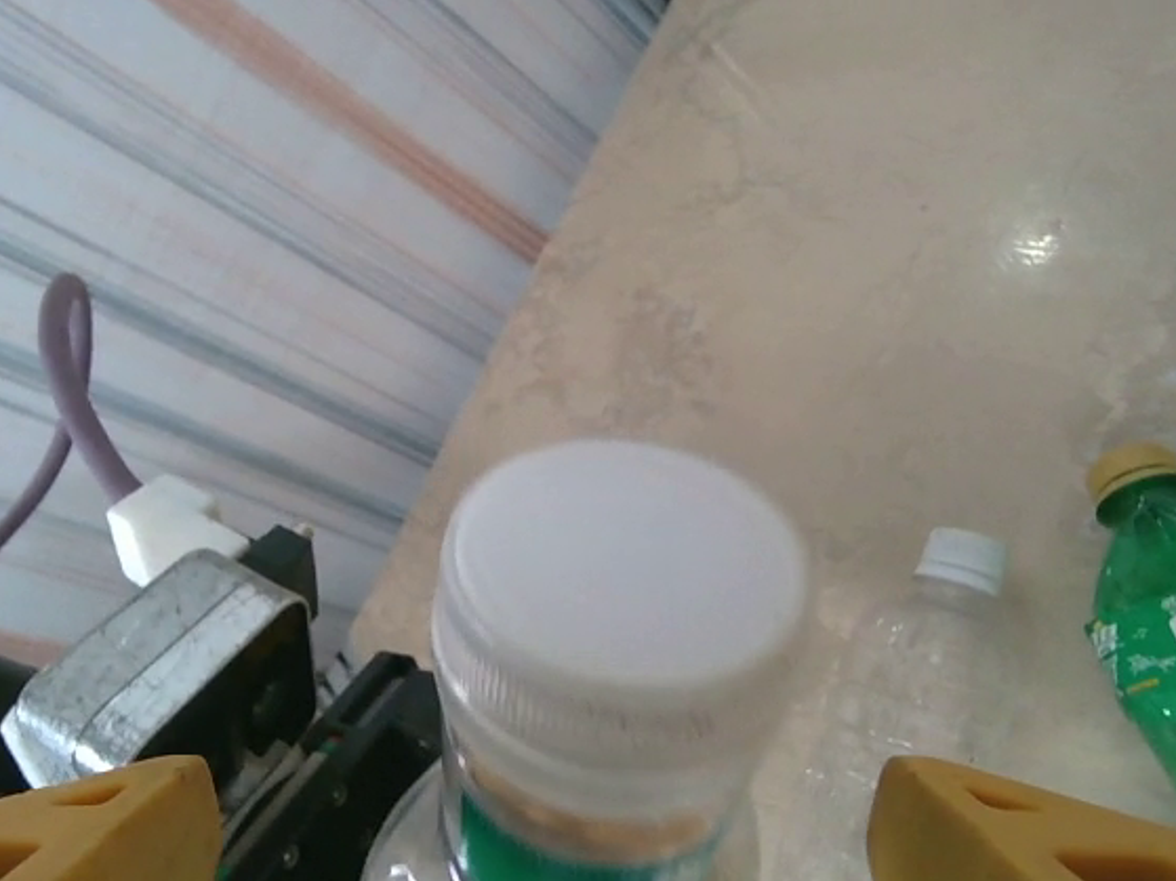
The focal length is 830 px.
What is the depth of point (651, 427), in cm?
54.5
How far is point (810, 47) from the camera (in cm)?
56.0
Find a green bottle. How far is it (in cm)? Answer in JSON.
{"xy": [1153, 629], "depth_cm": 27.1}
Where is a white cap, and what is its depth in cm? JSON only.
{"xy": [956, 556], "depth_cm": 34.6}
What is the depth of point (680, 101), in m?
0.654
